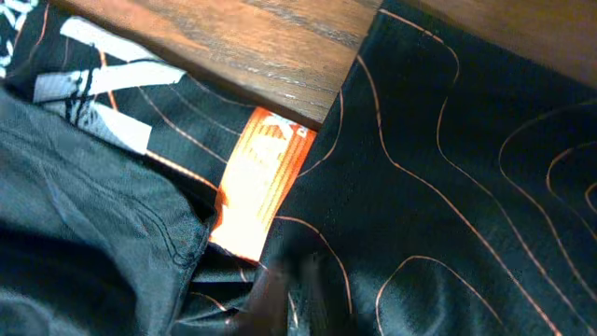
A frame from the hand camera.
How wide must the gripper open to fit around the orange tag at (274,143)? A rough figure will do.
0.02 meters

